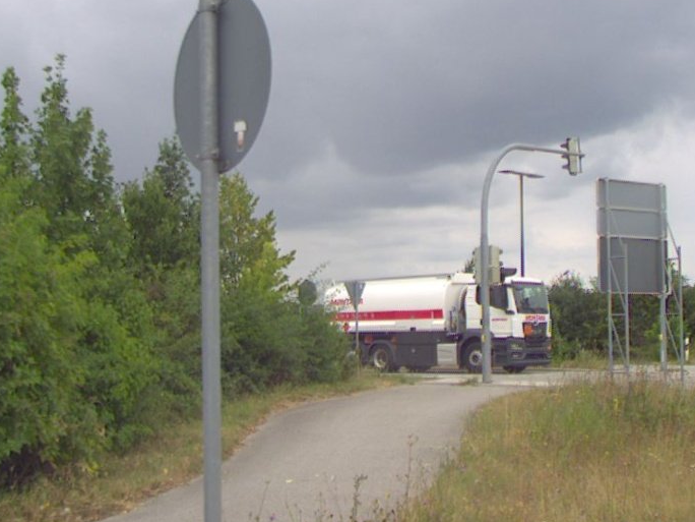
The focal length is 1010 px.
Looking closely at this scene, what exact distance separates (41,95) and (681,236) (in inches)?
465

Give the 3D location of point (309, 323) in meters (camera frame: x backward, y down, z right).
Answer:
(-23.12, 1.38, -0.90)

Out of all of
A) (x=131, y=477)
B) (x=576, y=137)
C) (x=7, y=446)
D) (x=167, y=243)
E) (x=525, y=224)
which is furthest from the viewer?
(x=525, y=224)

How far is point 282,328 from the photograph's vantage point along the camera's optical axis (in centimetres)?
2147

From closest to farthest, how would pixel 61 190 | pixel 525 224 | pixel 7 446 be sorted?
pixel 7 446, pixel 61 190, pixel 525 224

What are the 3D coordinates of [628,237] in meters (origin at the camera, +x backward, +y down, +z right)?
(-18.91, -0.40, 5.11)

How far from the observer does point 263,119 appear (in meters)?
3.30

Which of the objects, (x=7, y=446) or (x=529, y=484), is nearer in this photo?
(x=7, y=446)

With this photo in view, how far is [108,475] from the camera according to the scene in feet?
33.2

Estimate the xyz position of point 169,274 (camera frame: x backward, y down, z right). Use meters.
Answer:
(-18.58, 0.24, -3.33)

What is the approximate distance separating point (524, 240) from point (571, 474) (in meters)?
28.0

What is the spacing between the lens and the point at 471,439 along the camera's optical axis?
1050cm

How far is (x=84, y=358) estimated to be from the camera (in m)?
10.0

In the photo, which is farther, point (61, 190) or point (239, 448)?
point (61, 190)

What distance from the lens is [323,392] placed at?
21.6 m

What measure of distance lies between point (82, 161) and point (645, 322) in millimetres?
35464

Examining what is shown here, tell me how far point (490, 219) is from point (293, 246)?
5.36 m

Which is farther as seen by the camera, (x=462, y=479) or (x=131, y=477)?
(x=131, y=477)

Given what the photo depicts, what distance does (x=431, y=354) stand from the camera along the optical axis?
33194 mm

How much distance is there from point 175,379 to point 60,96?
465 centimetres

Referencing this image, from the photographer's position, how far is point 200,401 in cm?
1602

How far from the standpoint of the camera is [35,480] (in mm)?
8379

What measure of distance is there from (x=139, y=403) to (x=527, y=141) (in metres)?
16.3
